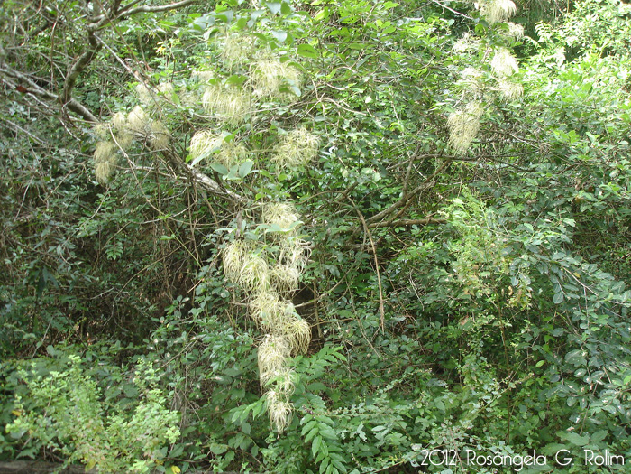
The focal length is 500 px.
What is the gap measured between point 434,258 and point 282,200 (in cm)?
121

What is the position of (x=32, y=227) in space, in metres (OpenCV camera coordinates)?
(-1.78, -0.06, 3.13)

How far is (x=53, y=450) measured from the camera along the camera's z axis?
7.64 ft

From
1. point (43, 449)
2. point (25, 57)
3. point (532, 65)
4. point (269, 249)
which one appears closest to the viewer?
point (269, 249)

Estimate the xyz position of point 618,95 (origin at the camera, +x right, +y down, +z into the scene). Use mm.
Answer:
(1818, -848, 2990)

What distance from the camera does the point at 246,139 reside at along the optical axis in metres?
2.34

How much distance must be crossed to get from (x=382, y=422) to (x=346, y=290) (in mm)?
959

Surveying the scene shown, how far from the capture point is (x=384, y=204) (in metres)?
3.63

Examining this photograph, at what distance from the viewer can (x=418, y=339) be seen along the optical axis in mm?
3121

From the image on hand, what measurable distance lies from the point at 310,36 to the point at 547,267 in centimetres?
178

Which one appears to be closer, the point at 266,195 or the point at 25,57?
the point at 266,195

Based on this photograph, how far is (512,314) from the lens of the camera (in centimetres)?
271

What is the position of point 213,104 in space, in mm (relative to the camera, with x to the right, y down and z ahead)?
(-447, -578, 2178)

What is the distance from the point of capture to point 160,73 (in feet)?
9.01

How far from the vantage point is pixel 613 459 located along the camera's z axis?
2.12 m

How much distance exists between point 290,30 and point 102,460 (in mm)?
2045

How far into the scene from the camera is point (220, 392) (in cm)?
263

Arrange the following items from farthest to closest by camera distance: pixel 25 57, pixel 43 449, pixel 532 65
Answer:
pixel 532 65, pixel 25 57, pixel 43 449

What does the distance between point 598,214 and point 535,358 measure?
0.89 meters

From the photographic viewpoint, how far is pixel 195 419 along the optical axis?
2658 mm

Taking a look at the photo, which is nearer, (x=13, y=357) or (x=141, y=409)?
(x=141, y=409)

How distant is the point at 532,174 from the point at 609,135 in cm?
43

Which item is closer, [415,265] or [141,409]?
[141,409]
